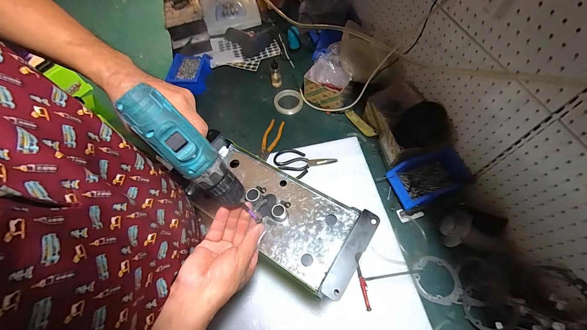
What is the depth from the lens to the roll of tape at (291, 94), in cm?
89.6
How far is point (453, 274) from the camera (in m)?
0.61
